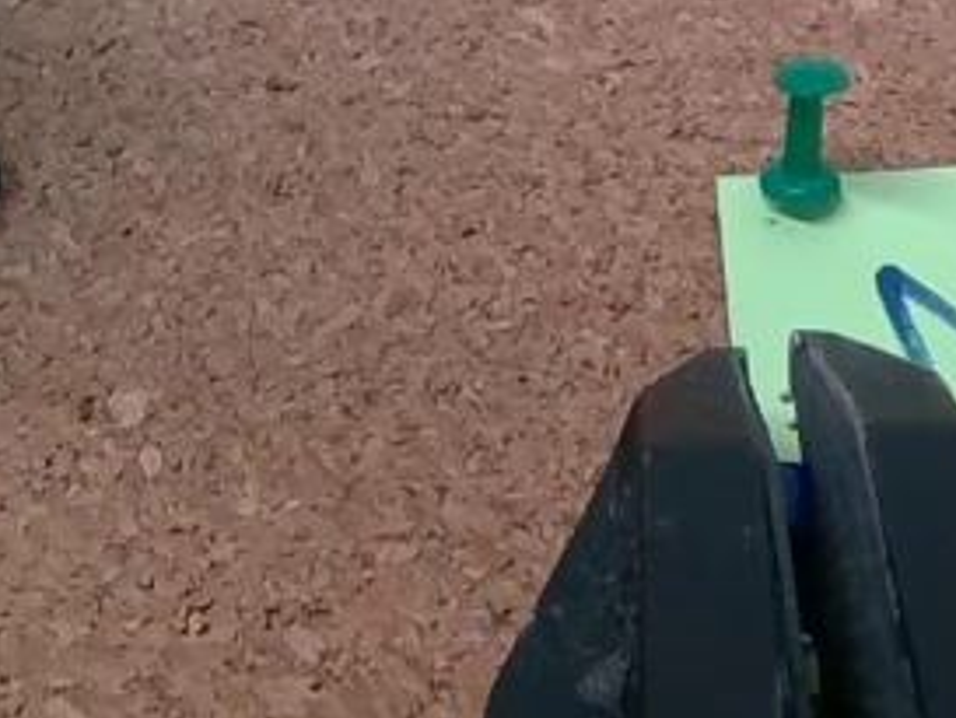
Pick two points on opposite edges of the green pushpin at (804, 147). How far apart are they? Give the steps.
Real size ≈ 1.5 cm
Edges: (797, 217), (815, 57)
Size in the image = √((815 − 797)² + (217 − 57)²) = 161 px
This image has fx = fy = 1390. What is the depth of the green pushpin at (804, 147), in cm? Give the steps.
Depth = focal length × real size / size in the image = 1390 × 1.5 / 161 = 13.0 cm
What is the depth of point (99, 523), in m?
0.11
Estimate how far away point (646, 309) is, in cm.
12.4
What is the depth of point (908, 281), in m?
0.12
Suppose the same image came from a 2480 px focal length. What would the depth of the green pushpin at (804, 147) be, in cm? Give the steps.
Depth = focal length × real size / size in the image = 2480 × 1.5 / 161 = 23.1 cm
